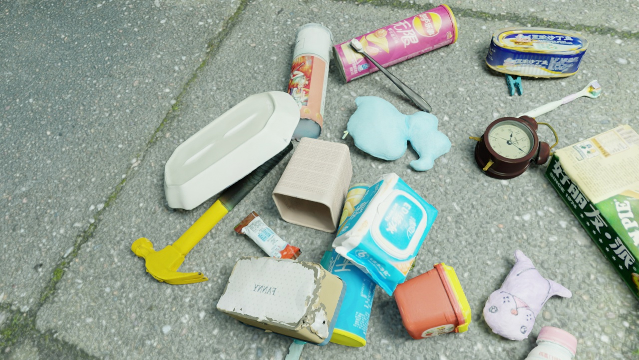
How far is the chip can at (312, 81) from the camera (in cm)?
80.5
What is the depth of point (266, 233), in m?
0.671
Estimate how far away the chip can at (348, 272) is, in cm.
62.3
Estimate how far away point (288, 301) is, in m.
0.559
